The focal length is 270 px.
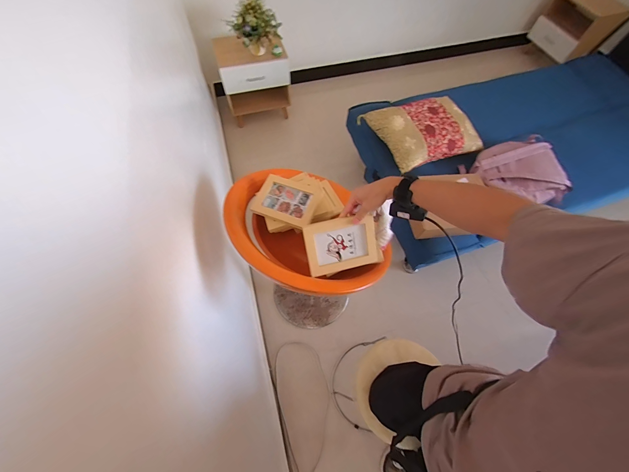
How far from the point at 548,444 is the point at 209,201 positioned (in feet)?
2.771

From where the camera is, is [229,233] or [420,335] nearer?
[229,233]

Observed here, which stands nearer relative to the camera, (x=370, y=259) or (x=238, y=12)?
(x=370, y=259)

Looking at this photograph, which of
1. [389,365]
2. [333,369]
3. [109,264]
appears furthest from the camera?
[333,369]

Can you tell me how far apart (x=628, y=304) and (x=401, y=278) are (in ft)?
3.910

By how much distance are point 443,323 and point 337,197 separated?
89.4 centimetres

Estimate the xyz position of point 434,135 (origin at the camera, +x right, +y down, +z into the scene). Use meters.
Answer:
(0.569, -0.476, 1.281)

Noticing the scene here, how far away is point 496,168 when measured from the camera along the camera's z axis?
4.317ft

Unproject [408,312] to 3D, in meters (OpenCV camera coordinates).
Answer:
(0.464, 0.380, 1.337)

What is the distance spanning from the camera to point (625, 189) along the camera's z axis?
164.2cm

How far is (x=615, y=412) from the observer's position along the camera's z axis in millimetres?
183

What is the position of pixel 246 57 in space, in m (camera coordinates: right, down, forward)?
(-0.381, -1.001, 1.520)

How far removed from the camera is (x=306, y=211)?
0.685 meters

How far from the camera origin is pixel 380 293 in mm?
1368

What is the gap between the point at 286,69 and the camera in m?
1.622

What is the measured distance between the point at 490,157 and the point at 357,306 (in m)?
0.982

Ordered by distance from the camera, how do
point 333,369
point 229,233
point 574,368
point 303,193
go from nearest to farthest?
point 574,368 → point 229,233 → point 303,193 → point 333,369

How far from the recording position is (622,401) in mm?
180

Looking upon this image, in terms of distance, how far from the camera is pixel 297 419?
1139 millimetres

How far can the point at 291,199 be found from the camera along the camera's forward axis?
710mm

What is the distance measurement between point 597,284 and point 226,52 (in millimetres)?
1815

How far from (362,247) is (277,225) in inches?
8.77
